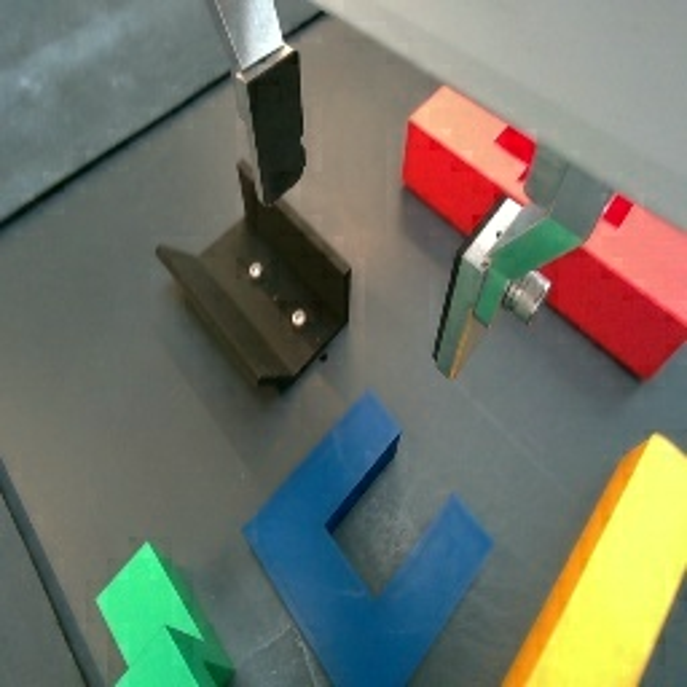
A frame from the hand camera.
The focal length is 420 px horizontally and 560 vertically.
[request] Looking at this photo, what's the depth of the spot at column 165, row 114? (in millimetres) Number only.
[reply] 423
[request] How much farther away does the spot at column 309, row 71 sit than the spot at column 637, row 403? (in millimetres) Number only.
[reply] 166
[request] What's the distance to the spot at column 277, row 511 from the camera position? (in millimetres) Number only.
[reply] 236
